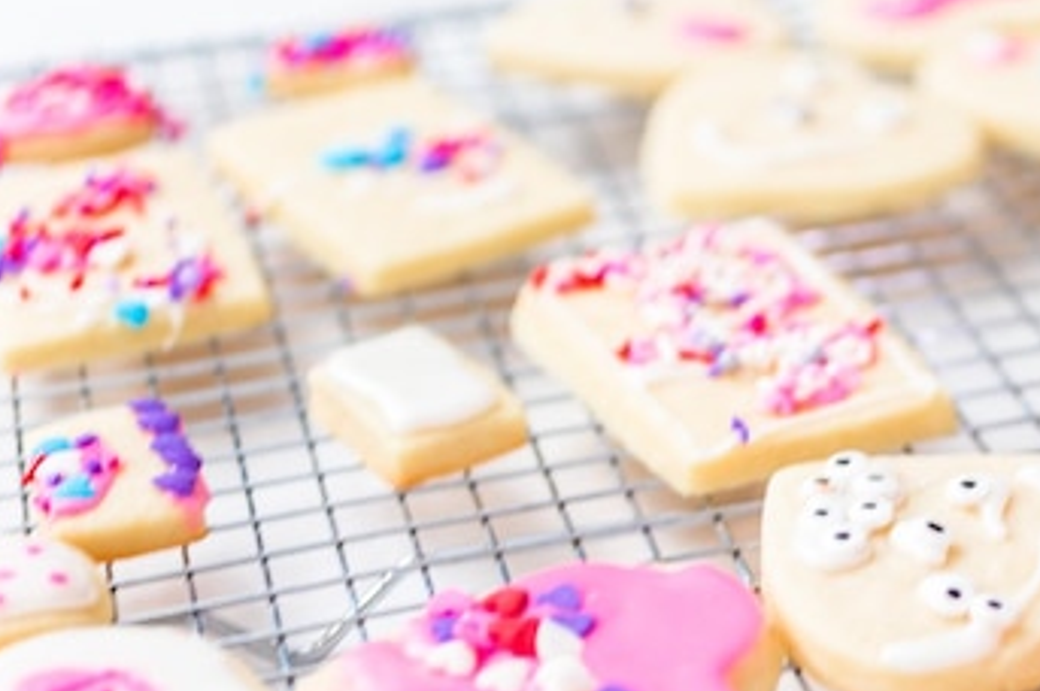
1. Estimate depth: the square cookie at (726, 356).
It's roughly 21.8 inches from the lens.
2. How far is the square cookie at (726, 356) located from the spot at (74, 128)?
About 6.4 inches apart.
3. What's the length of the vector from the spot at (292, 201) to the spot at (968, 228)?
The distance is about 5.1 inches.
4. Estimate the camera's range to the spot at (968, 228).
Approximately 25.0 inches.
